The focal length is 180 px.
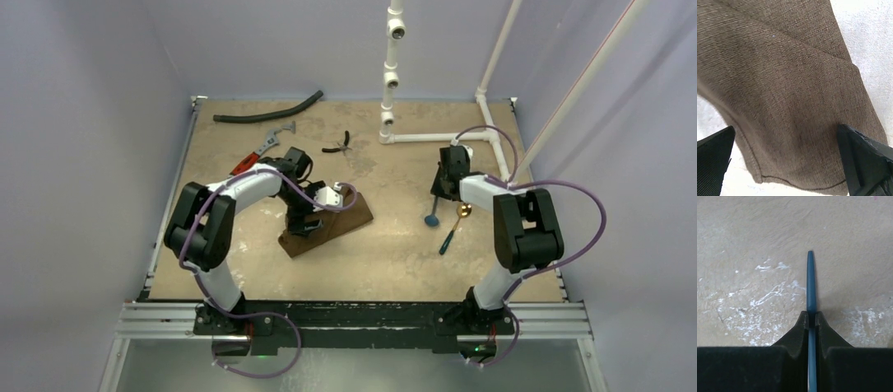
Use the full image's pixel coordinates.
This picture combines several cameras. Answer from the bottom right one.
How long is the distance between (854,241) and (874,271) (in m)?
0.028

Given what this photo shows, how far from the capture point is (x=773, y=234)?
0.142 meters

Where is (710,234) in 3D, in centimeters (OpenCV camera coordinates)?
(-6.9, -4.9, 15.3)

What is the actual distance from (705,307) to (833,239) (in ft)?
0.429

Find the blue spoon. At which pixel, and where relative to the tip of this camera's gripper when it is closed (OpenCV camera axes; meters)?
(811, 286), offset (-0.001, -0.024, -0.004)

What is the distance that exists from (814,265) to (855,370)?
0.384 ft

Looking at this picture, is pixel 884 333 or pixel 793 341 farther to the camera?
pixel 884 333

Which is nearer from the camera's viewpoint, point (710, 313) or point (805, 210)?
point (805, 210)

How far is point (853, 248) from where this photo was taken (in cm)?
13.1

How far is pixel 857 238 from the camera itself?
0.129 metres

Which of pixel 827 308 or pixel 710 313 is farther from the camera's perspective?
pixel 710 313

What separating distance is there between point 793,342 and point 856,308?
0.262ft

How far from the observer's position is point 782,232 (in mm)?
140

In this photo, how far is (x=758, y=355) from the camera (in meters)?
0.034

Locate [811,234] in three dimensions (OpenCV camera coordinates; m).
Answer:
(0.013, -0.045, 0.136)

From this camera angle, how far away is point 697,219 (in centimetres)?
15.2

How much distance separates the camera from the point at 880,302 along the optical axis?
137mm

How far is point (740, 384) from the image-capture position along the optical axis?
31 mm
